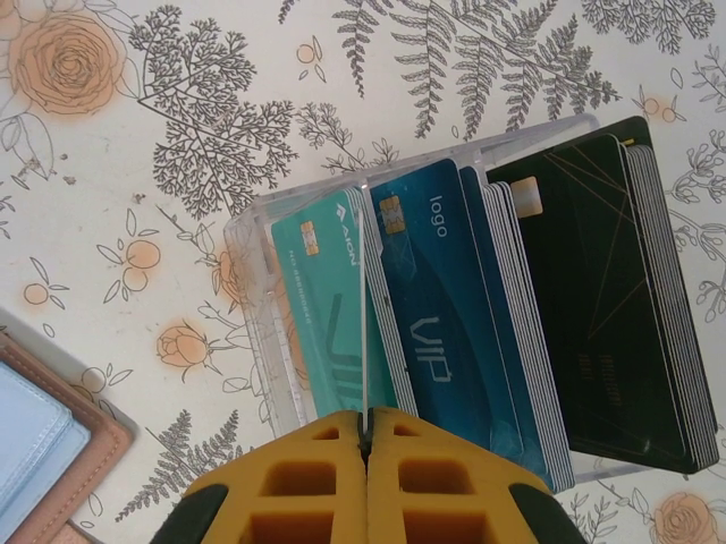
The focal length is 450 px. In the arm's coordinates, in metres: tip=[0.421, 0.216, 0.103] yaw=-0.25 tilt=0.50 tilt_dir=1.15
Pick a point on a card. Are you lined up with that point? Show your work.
Card: pixel (355, 341)
Where the gripper would land: (352, 385)
Gap right in the image ≈ 0.000 m
Gap up in the image ≈ 0.015 m
Image right, in the arm's axes = (cos(yaw), sin(yaw)) = (cos(-0.25), sin(-0.25)) = (0.969, -0.247)
Image up, in the arm's axes = (-sin(yaw), cos(yaw)) = (0.247, 0.969)
Move = gap right * image right + gap up * image up = 0.000 * (0.969, -0.247) + 0.015 * (0.247, 0.969) = (0.004, 0.015) m
Target = tip + move = (0.421, 0.216) + (0.004, 0.015) = (0.425, 0.231) m
Length of the move = sqrt(0.004^2 + 0.015^2) = 0.016 m
Lined up (within 0.02 m)? 0.016 < 0.02, so yes
